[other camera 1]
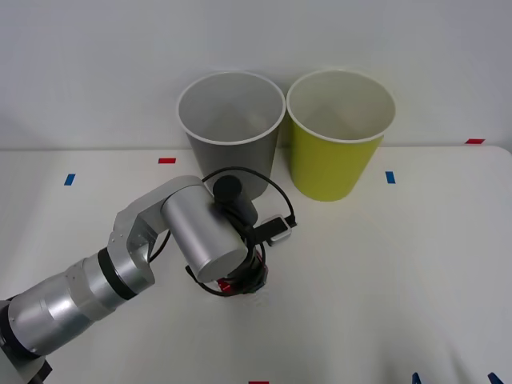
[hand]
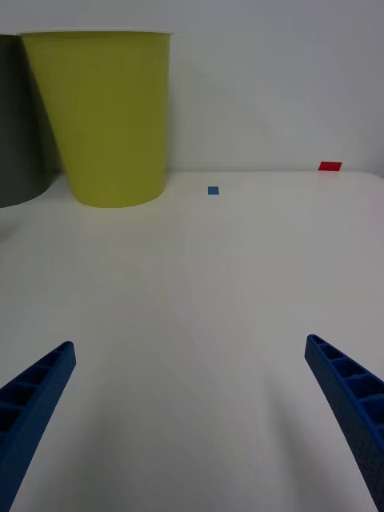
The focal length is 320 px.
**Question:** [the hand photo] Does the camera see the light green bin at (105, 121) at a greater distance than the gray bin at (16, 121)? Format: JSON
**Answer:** {"value": false}

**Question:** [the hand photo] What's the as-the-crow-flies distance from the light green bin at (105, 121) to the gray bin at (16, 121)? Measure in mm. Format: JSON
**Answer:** {"value_mm": 171}

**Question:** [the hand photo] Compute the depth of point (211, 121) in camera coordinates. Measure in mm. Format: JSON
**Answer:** {"value_mm": 585}

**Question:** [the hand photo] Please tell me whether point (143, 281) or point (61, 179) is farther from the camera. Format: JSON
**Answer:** {"value": "point (61, 179)"}

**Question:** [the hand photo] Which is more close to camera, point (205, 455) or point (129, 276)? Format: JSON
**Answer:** {"value": "point (205, 455)"}

